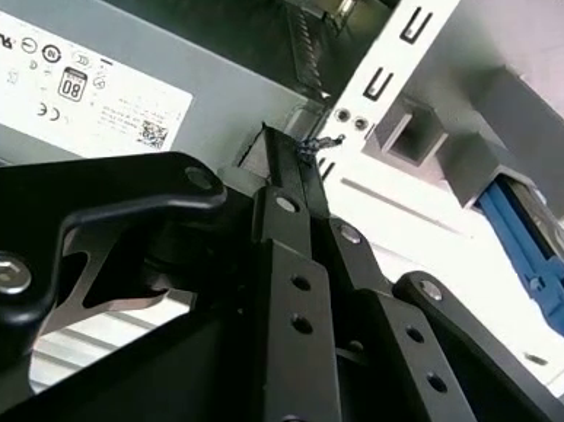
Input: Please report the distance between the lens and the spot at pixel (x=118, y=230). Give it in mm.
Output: Approximately 96 mm.
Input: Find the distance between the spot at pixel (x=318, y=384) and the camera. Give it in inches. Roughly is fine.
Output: Its depth is about 3 in.
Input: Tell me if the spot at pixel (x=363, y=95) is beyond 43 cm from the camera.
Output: No
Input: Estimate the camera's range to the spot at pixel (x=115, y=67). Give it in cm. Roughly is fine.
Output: Looks like 20 cm.
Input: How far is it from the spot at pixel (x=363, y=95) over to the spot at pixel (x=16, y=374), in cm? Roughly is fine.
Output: Estimated: 15 cm.
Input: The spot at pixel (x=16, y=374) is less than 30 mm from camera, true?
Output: No
